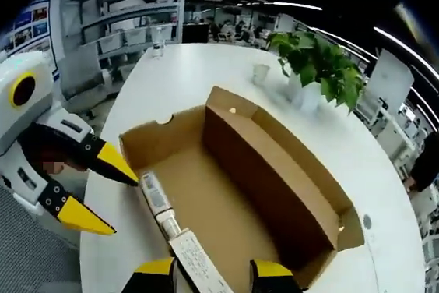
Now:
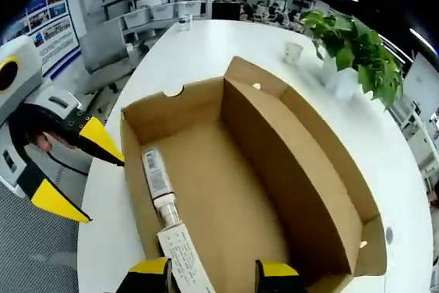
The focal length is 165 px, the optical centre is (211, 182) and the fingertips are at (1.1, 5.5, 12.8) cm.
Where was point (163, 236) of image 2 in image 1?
[174, 243]
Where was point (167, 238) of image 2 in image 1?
[179, 244]
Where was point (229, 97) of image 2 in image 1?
[210, 122]
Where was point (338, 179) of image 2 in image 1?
[310, 182]
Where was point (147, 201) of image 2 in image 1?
[152, 216]
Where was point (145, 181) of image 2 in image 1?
[145, 201]
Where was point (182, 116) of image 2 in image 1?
[172, 141]
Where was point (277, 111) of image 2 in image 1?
[252, 131]
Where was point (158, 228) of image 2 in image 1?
[164, 240]
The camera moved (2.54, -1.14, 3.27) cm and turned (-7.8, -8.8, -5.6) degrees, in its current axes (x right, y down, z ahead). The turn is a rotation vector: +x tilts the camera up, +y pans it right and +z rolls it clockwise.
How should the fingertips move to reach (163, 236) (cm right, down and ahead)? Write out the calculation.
In image 1: (174, 243)
Lens distortion: small
Without the rotation = (174, 243) rotated by (7.8, 8.8, 5.6) degrees = (196, 215)
Shift in x = 196 − 163 = 33 px
Pixels from centre = 196 − 211 = -15 px
Depth = (focal length × move right − pixels from centre × move ahead) ÷ shift = (165 × 2.54 − (-15) × 3.27) ÷ 33 = (419.1 − (-49.05)) ÷ 33 = 468.15 ÷ 33 = 14.2 cm
Right of the camera ≈ -4.4 cm
Down from the camera ≈ 4.9 cm
From the fingertips = (right, down, depth) − fingertips = (-4.4, 4.9, 14.2) − (1.1, 5.5, 12.8) = (-5.5, -0.6, 1.4) cm
Between the fingers? no
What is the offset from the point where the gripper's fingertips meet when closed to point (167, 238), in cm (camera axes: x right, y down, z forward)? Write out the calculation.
In image 1: (179, 244)
Lens distortion: small
Without the rotation = (179, 244) rotated by (7.8, 8.8, 5.6) degrees = (201, 217)
Shift in x = 201 − 167 = 34 px
Pixels from centre = 201 − 211 = -10 px
Depth = (focal length × move right − pixels from centre × move ahead) ÷ shift = (165 × 2.54 − (-10) × 3.27) ÷ 34 = (419.1 − (-32.7)) ÷ 34 = 451.8 ÷ 34 = 13.3 cm
Right of the camera ≈ -3.7 cm
Down from the camera ≈ 4.8 cm
From the fingertips = (right, down, depth) − fingertips = (-3.7, 4.8, 13.3) − (1.1, 5.5, 12.8) = (-4.8, -0.7, 0.5) cm
Between the fingers? maybe
